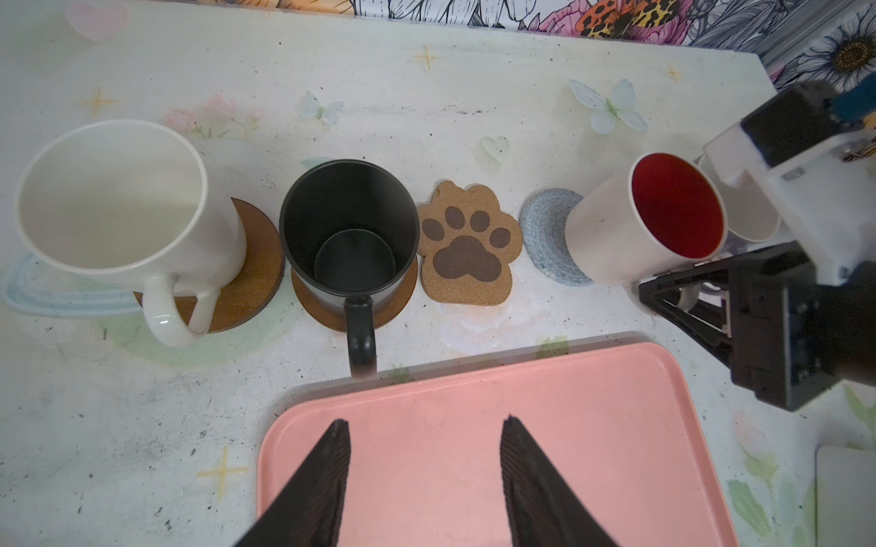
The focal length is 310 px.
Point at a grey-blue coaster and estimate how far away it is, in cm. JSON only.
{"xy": [546, 231], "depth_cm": 32.4}
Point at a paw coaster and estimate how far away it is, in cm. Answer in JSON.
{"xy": [466, 247], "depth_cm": 30.0}
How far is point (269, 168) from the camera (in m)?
0.292
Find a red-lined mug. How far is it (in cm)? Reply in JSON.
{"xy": [603, 238], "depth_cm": 24.3}
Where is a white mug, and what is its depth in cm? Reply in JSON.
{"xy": [112, 199], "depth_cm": 18.5}
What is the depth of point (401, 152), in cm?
32.6
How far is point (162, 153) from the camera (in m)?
0.181
